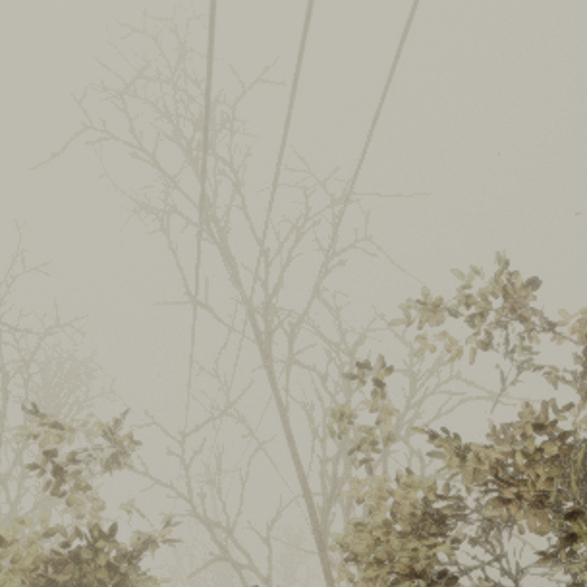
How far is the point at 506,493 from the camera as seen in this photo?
296 cm

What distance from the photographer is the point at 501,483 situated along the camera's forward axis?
116 inches

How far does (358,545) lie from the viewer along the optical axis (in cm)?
345

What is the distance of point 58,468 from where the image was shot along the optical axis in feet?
13.9

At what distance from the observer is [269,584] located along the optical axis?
27.6 ft

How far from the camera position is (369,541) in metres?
3.48

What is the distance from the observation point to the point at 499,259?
3.93m

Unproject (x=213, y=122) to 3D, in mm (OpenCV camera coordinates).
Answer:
(-1501, -3015, 12053)

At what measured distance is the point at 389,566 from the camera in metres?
3.57
